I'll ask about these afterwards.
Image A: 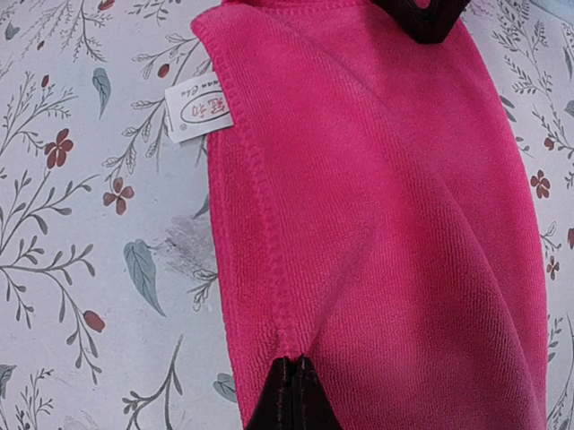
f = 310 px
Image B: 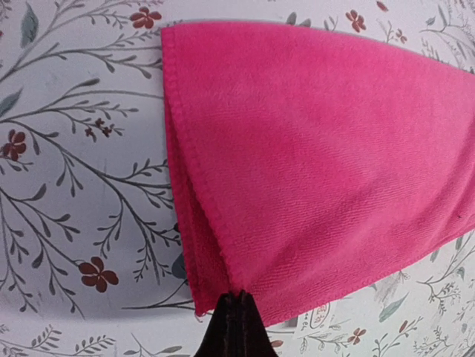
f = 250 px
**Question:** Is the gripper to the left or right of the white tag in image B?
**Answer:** left

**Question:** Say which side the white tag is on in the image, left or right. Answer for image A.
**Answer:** left

